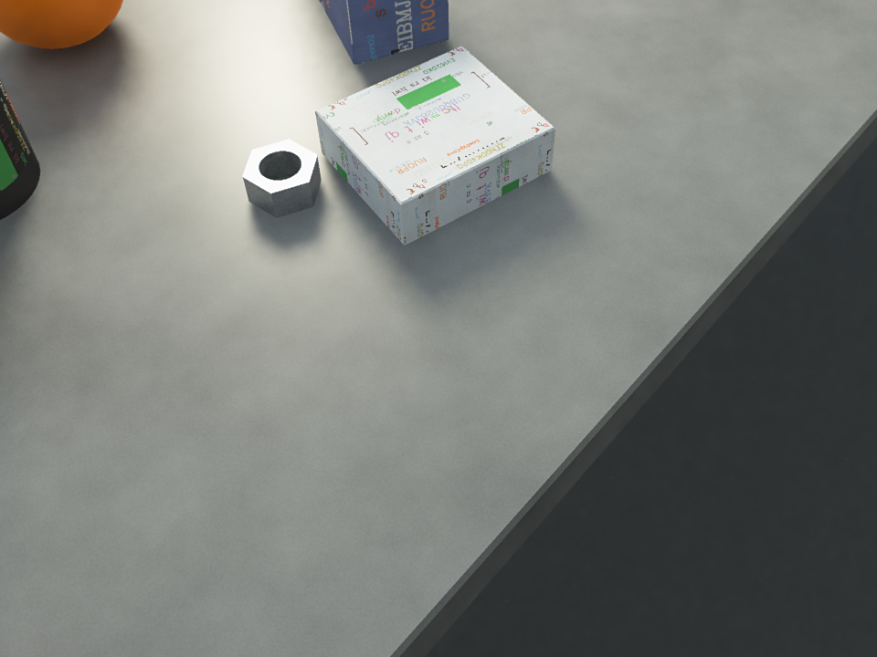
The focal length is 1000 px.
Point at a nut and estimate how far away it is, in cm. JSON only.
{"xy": [279, 166], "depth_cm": 48.8}
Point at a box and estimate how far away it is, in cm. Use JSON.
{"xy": [435, 142], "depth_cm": 46.4}
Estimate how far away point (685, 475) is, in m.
1.289
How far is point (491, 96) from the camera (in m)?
0.483
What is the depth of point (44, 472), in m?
0.395
